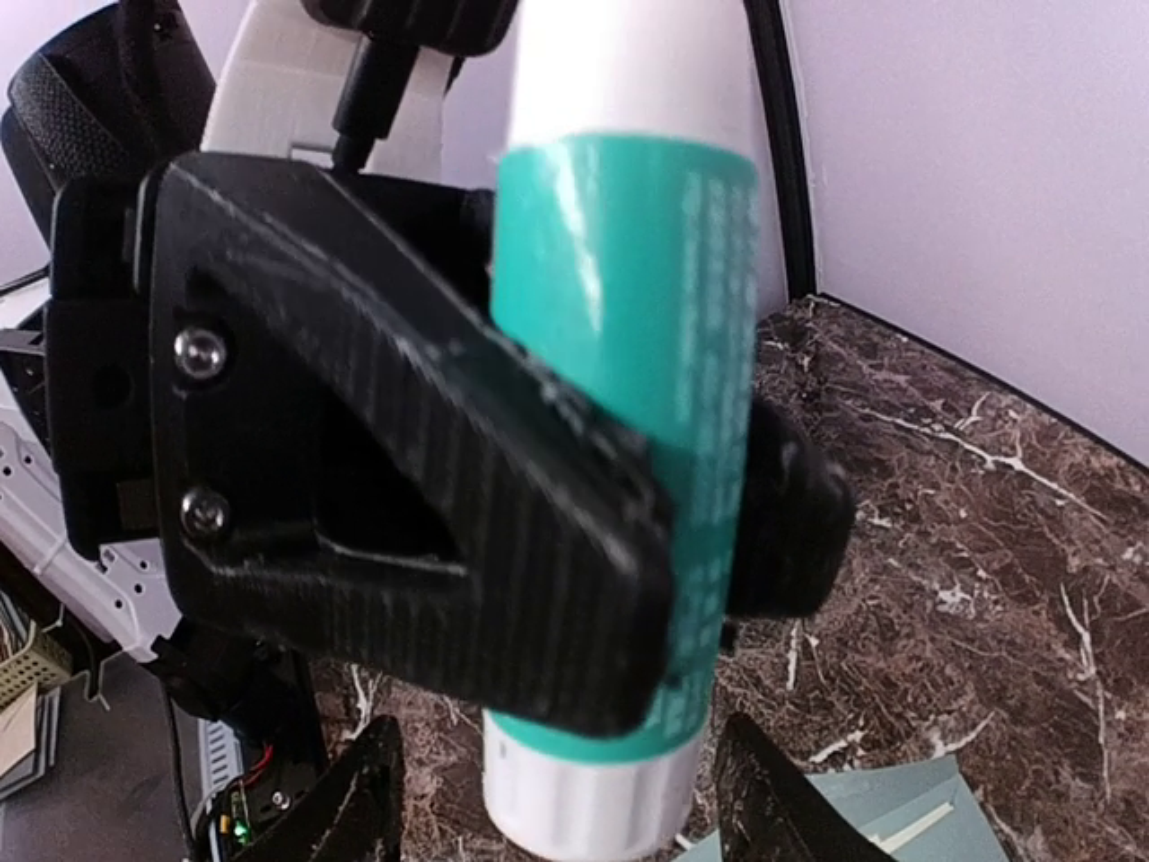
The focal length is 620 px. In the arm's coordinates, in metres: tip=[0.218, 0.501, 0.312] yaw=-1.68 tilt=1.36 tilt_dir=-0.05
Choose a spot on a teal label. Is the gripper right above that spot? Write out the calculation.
Teal label: pixel (623, 234)
Spot straight below the gripper: (559, 744)
Error right in the picture ≈ 0.025 m
Error up in the picture ≈ 0.000 m
Picture right, in the arm's axes = (cos(yaw), sin(yaw)) = (cos(-1.68), sin(-1.68)) = (-0.109, -0.994)
Picture up, in the arm's axes = (-sin(yaw), cos(yaw)) = (0.994, -0.109)
Move = error right · picture right + error up · picture up = 0.025 · (-0.109, -0.994) + 0.000 · (0.994, -0.109) = (-0.003, -0.025) m
Target = tip + move = (0.218, 0.501) + (-0.003, -0.025) = (0.215, 0.476) m
Distance to move = √((-0.003)² + (-0.025)²) = 0.025 m
Lined up (within 0.02 m)? 0.025 ≥ 0.02, so no
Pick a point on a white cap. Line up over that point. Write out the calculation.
White cap: pixel (568, 812)
Spot straight below the gripper: (559, 744)
Error right in the picture ≈ 0.011 m
Error up in the picture ≈ -0.024 m
Picture right, in the arm's axes = (cos(yaw), sin(yaw)) = (cos(-1.68), sin(-1.68)) = (-0.109, -0.994)
Picture up, in the arm's axes = (-sin(yaw), cos(yaw)) = (0.994, -0.109)
Move = error right · picture right + error up · picture up = 0.011 · (-0.109, -0.994) + (-0.024) · (0.994, -0.109) = (-0.025, -0.008) m
Target = tip + move = (0.218, 0.501) + (-0.025, -0.008) = (0.193, 0.493) m
Distance to move = √((-0.025)² + (-0.008)²) = 0.026 m
Lined up to begin with (within 0.02 m)? 0.026 ≥ 0.02, so no
